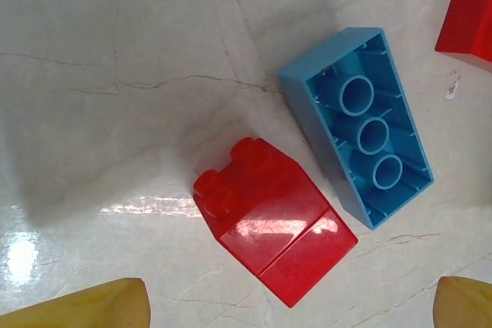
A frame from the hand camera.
1. What's the camera depth reading for the red brick at (272,227)? Use cm. Number only.
11.4
2. How far off is the upturned long blue brick at (357,124) from the hand's fingertips? Use cm. Number only.
6.1
3. the move, not forward, that aims the claw at the red brick at (272,227)? Use cm. Number only. Positive means right and down.
-0.5, -0.2
